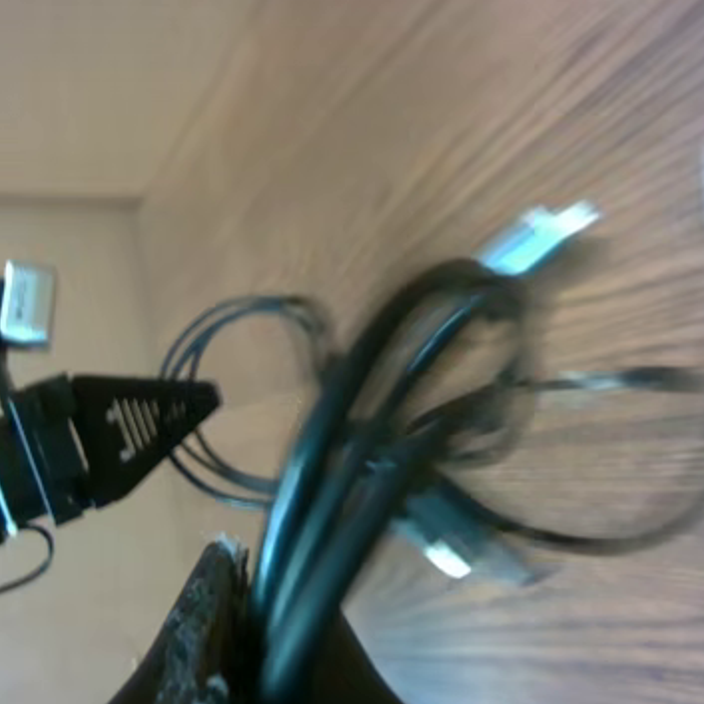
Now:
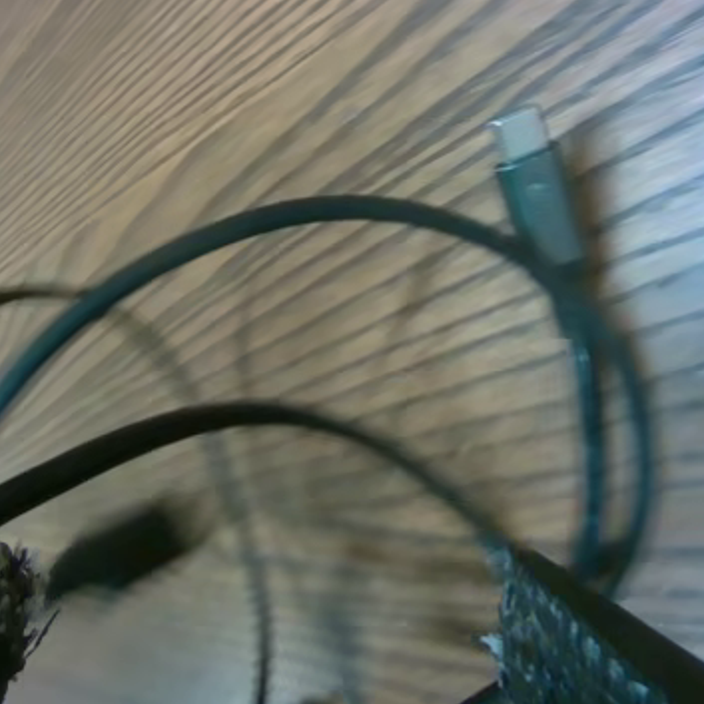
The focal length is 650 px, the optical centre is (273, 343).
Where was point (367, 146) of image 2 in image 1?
[550, 130]
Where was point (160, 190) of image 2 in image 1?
[439, 162]
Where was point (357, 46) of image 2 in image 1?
[545, 84]
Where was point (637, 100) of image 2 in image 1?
[662, 102]
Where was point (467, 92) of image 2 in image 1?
[595, 103]
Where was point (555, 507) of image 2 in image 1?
[634, 281]
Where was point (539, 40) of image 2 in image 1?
[625, 79]
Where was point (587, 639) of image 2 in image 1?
on the gripper
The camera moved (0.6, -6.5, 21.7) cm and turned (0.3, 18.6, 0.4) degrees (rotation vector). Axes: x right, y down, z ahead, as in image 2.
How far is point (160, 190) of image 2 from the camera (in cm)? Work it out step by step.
Same point in image 1: (439, 162)
Lens distortion: small
Corrected for the turn = (439, 162) rotated by (-0.3, -18.6, -0.4) degrees = (223, 170)
Shift in x = 223 - 160 = 63 px
Pixels from centre = 223 - 273 = -50 px
Depth = (focal length * move right - pixels from centre * move ahead) / shift = (650 * 0.6 - (-50) * 21.7) / 63 = (390 - (-1085)) / 63 = 1475 / 63 = 23.4 cm
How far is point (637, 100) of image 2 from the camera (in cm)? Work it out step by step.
Same point in image 1: (662, 102)
Lens distortion: small
Corrected for the turn = (662, 102) rotated by (-0.3, -18.6, -0.4) degrees = (413, 133)
Shift in x = 413 - 637 = -224 px
Pixels from centre = 413 - 273 = 140 px
Depth = (focal length * move right - pixels from centre * move ahead) / shift = (650 * 0.6 - 140 * 21.7) / (-224) = (390 - 3038) / (-224) = -2648 / (-224) = 11.8 cm
